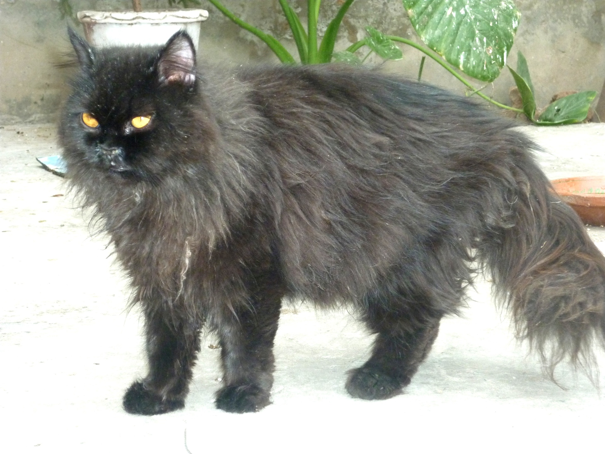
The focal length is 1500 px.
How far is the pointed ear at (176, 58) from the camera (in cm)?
125.0
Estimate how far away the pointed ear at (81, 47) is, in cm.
127.5
